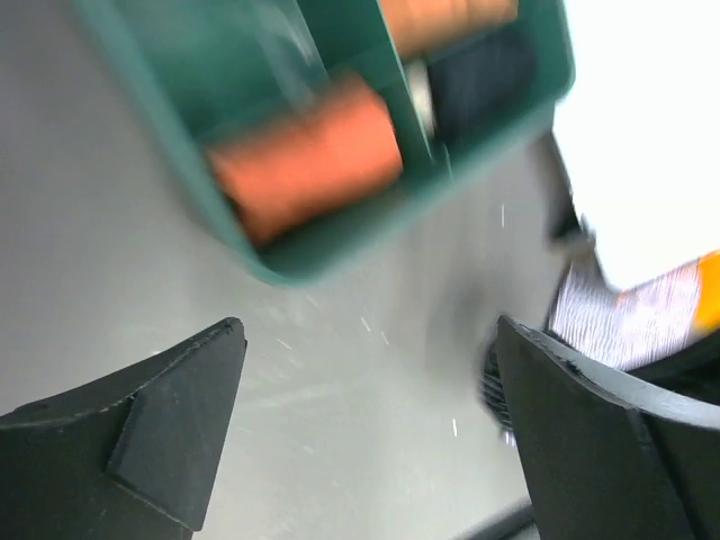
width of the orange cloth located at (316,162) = 4.9 centimetres
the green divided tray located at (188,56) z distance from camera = 22.2 centimetres
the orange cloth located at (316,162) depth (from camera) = 20.4 centimetres
